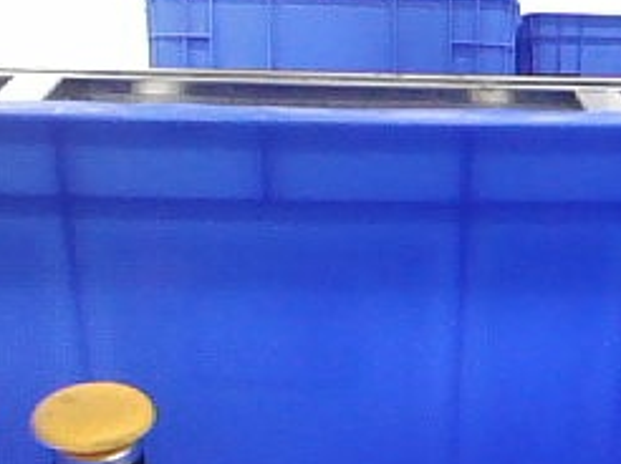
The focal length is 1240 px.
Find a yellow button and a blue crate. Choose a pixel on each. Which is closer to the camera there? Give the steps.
Yellow button: pixel (89, 419), depth: about 40.7 cm
Blue crate: pixel (218, 16), depth: about 148.1 cm
Compare the depths: 40.7 < 148.1
Closer to the camera: yellow button
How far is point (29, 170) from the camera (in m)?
0.426
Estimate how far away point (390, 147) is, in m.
0.430
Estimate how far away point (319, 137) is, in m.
0.426
